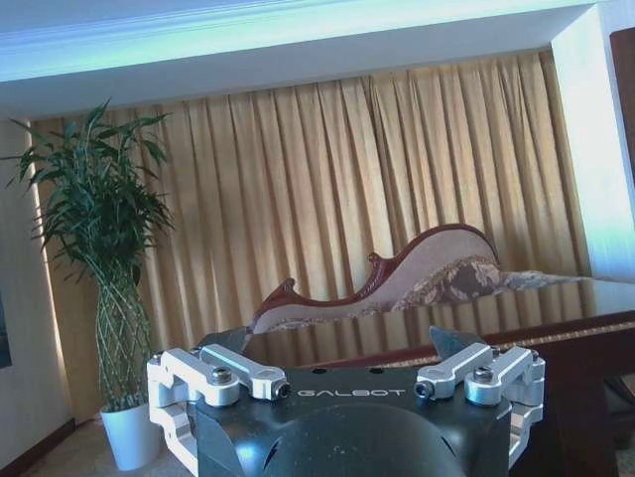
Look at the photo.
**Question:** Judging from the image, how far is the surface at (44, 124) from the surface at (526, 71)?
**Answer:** ~3.835 m

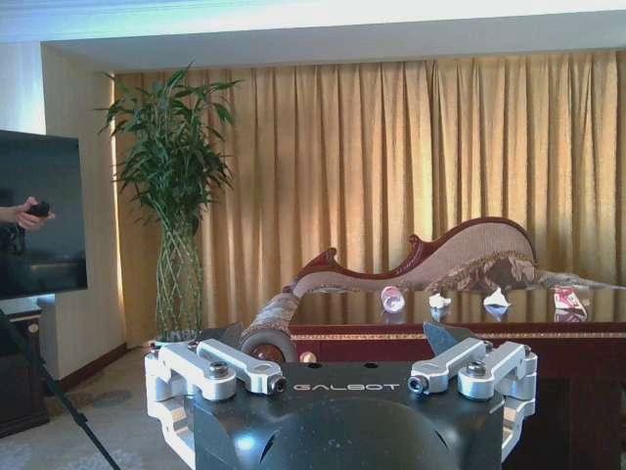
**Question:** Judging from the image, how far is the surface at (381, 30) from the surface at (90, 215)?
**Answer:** ~2.457 m

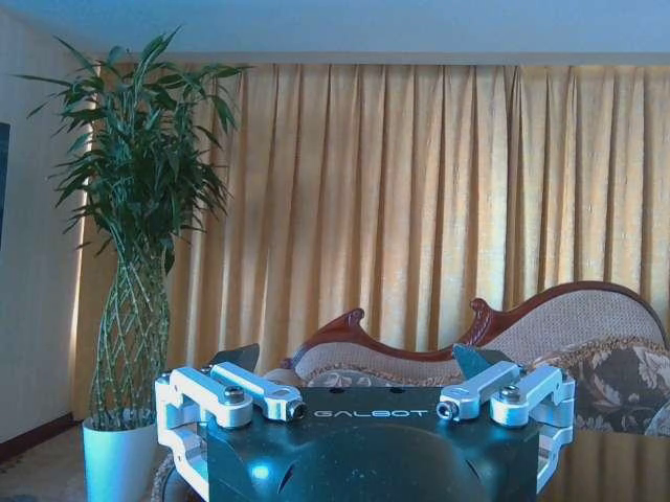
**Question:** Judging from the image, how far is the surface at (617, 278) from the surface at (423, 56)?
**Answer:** ~1.699 m

